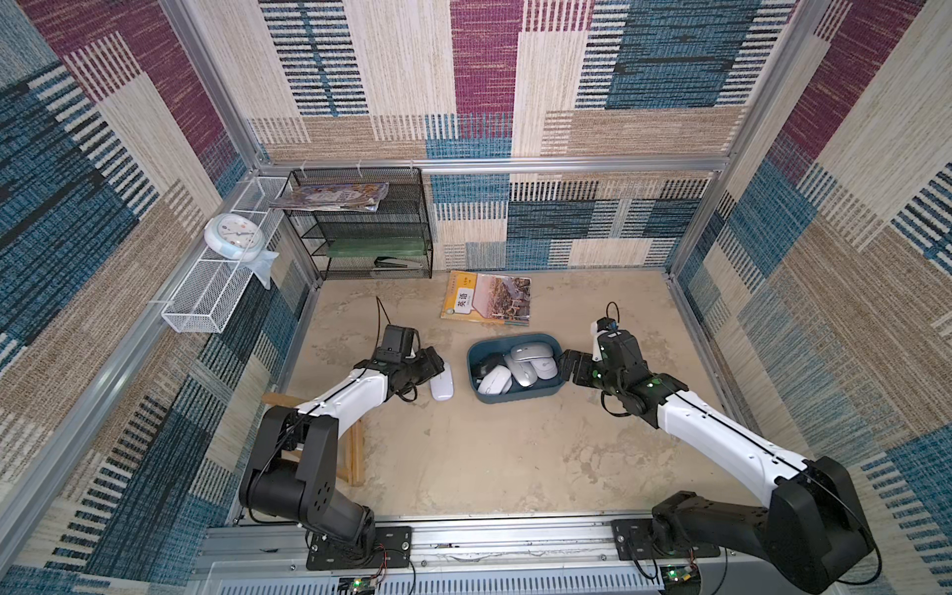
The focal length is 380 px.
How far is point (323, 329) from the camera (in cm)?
109.9
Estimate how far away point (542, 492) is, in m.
0.817
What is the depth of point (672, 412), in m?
0.562
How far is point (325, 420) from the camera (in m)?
0.474
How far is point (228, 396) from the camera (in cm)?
84.0
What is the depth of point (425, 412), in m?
0.940
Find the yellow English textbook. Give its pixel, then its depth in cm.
(497, 298), 114.5 cm
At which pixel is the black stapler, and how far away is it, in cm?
(381, 262), 111.2 cm
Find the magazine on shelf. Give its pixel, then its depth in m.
(365, 196), 0.887 m
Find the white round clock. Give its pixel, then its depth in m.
(230, 236), 0.761 m
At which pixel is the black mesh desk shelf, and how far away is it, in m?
(346, 221), 1.094 m
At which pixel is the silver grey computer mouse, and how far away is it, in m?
(525, 352), 0.987 m
